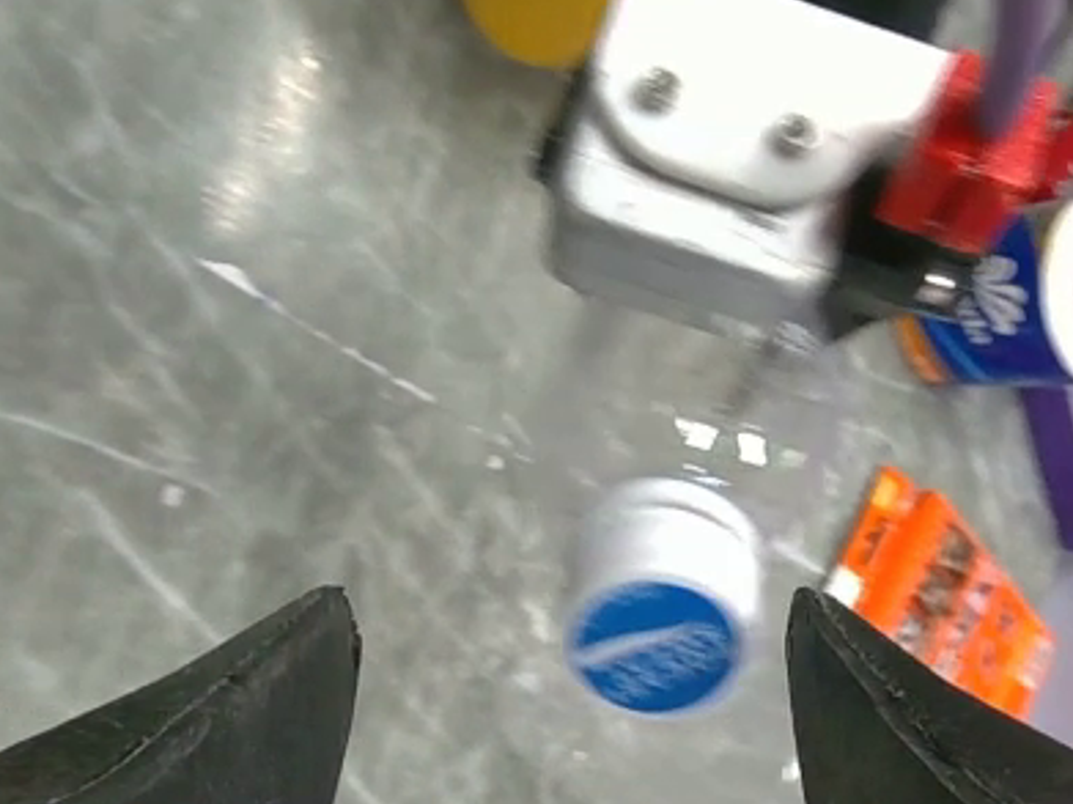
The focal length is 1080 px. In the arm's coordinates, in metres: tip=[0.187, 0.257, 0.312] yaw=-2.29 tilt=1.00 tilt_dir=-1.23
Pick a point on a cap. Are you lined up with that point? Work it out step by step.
Cap: at (668, 563)
Where the gripper would land if lowered vertically: (91, 500)
Offset right in the picture ≈ 0.014 m
Offset up in the picture ≈ 0.007 m (measured parallel to the ground, though from here the point appears below the landing spot)
Picture right, in the arm's axes = (cos(yaw), sin(yaw)) = (cos(-2.29), sin(-2.29)) = (-0.659, -0.752)
Picture up, in the arm's axes = (-sin(yaw), cos(yaw)) = (0.752, -0.659)
Move = offset right × picture right + offset up × picture up = 0.014 × (-0.659, -0.752) + 0.007 × (0.752, -0.659) = (-0.004, -0.015) m
Goal = tip + move = (0.187, 0.257) + (-0.004, -0.015) = (0.183, 0.242) m
Distance to move = √((-0.004)² + (-0.015)²) = 0.016 m
Lined up (within 0.02 m)? 0.016 < 0.02, so yes
